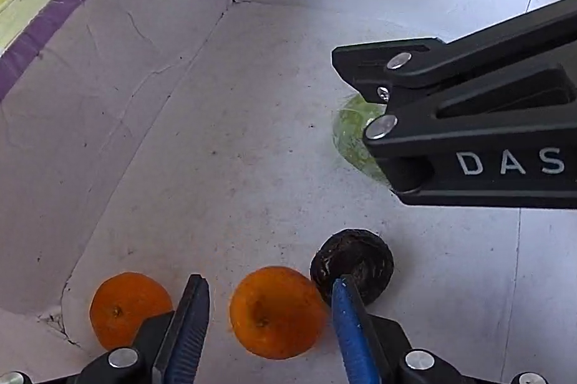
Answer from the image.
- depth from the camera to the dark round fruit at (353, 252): 6.6 in.
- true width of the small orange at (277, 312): 1.6 in.
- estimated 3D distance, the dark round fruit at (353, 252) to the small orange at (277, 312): 1.7 in.
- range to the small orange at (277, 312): 6.0 in.
